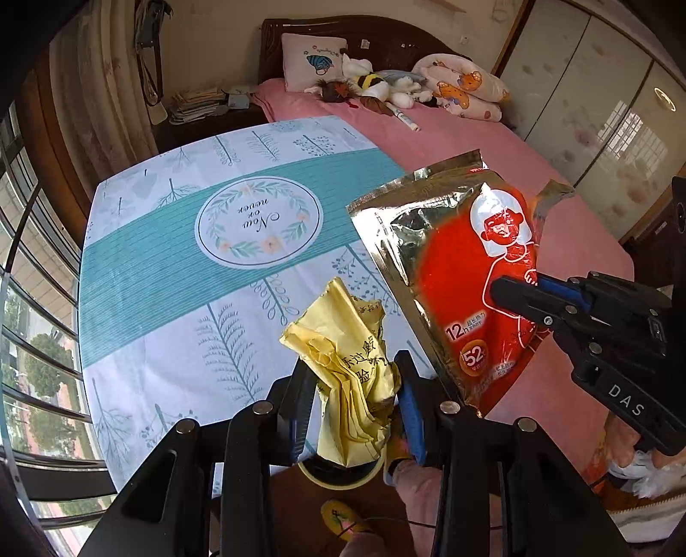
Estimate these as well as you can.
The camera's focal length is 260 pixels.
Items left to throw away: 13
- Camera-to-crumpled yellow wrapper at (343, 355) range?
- Roughly 99 millimeters from the viewpoint.
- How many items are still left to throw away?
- There are 13 items left to throw away.
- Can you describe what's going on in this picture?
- Black grippers are being used in a bedroom, with one holding a crumpled yellow piece of packaging and another holding a shiny red and gold packet. A table with a white and teal patterned cloth stands beside a bed with pink bedding. Pillows and soft toys are gathered at the head of the bed.
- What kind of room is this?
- It looks like a bedroom, with a bed next to a cloth-covered table.
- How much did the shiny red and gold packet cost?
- I can't tell from the photo.
